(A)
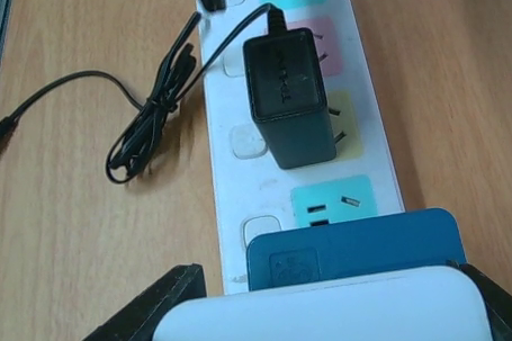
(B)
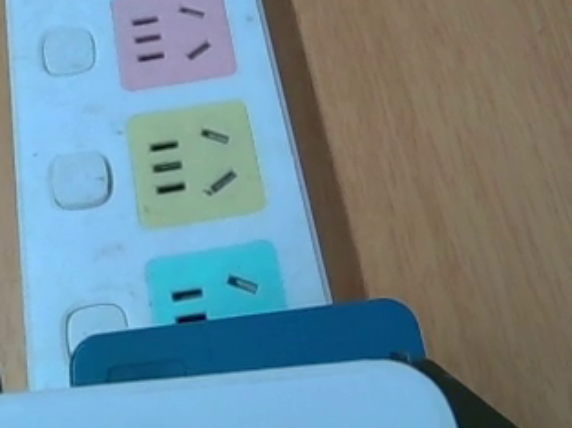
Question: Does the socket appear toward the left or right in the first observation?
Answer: Right.

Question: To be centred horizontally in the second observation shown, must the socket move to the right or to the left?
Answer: Right.

